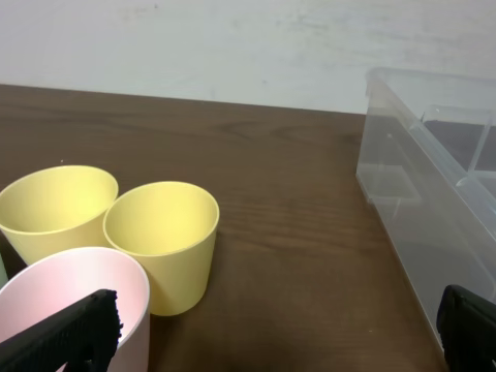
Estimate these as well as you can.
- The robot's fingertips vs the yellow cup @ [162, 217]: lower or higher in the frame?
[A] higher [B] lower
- B
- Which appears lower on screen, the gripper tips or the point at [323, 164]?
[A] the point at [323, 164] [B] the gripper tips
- B
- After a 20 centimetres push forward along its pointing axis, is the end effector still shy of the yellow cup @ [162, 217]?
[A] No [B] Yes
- A
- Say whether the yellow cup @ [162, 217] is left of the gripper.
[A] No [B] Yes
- B
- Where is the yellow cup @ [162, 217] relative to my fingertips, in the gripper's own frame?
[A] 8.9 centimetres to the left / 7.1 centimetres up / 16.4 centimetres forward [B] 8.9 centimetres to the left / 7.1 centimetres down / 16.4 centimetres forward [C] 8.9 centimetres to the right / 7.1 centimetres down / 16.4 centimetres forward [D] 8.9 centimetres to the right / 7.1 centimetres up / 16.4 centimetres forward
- B
